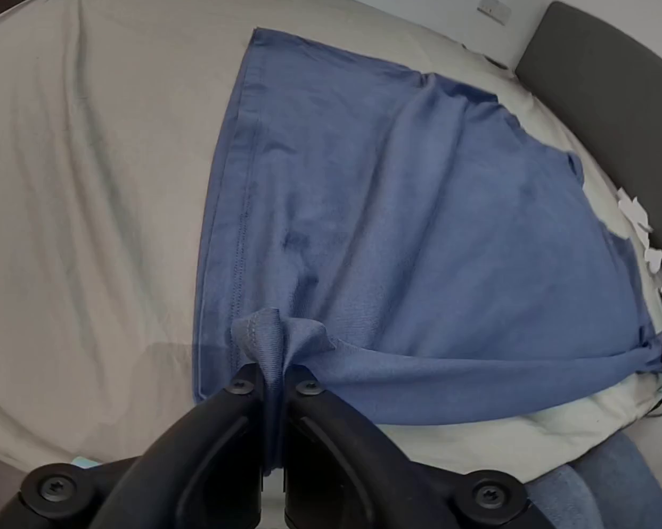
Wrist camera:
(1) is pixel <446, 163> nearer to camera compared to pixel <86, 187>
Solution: Nope
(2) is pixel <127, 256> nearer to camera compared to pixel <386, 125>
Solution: Yep
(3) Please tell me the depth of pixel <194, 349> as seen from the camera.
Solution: 135 millimetres
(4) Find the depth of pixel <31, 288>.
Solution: 110 millimetres
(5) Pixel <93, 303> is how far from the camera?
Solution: 125 millimetres
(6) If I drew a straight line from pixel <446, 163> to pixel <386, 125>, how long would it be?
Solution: 71 millimetres
